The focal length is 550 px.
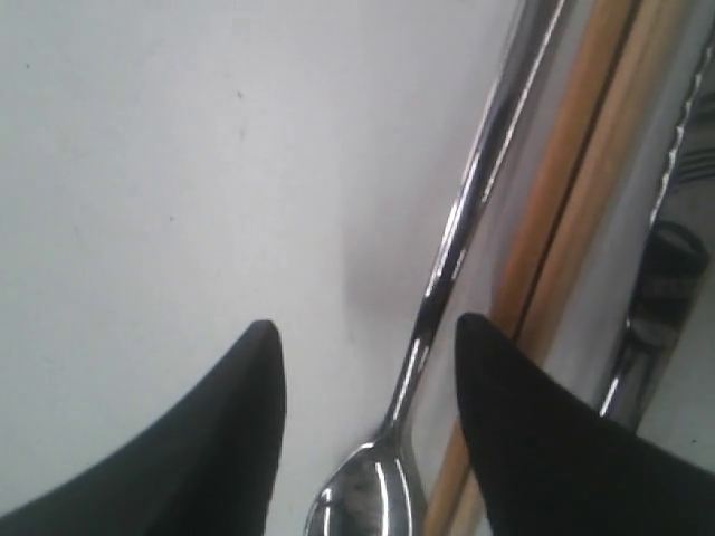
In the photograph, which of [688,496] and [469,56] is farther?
[469,56]

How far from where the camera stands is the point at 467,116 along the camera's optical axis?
0.418 feet

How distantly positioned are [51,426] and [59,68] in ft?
0.372

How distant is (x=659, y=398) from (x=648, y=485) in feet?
0.246

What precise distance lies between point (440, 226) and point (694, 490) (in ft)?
0.268

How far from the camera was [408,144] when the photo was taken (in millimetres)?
132

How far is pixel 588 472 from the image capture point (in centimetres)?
6.8

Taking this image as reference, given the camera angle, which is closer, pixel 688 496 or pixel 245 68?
pixel 688 496

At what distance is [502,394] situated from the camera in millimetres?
88

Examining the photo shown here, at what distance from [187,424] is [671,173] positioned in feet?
0.342

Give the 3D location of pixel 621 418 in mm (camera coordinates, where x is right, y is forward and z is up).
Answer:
(62, 130, -40)

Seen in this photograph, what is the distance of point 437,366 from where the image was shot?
14.2 centimetres

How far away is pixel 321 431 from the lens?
0.510 ft

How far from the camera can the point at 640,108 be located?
0.378 feet

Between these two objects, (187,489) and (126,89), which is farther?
(126,89)

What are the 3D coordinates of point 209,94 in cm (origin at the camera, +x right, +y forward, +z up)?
(-3.8, 14.4, 4.0)

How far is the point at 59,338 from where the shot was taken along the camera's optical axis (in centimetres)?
17.4

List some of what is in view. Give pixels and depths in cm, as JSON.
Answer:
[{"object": "steel knife", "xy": [674, 151], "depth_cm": 11.3}, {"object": "steel spoon", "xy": [447, 257], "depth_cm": 13.5}, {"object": "wooden chopsticks", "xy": [580, 190], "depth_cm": 12.2}]
